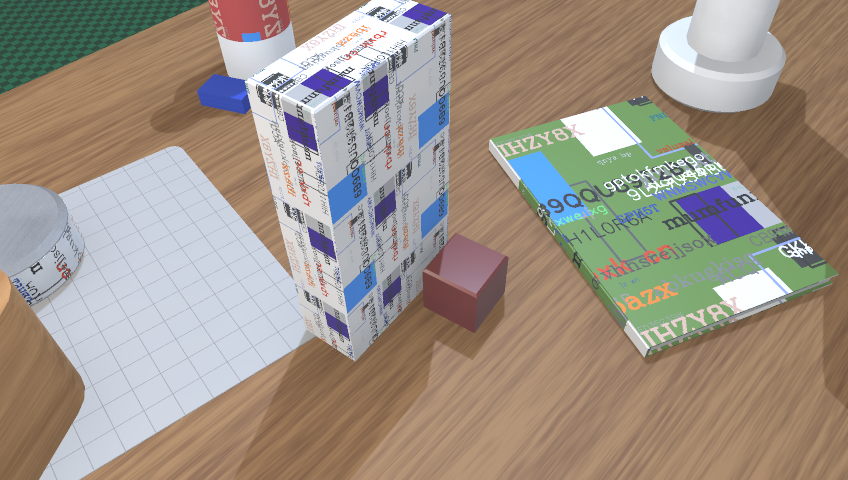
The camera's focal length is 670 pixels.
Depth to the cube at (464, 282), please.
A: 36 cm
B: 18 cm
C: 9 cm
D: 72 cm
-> A
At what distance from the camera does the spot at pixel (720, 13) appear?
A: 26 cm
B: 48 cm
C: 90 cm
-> B
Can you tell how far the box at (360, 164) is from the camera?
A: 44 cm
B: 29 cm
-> B
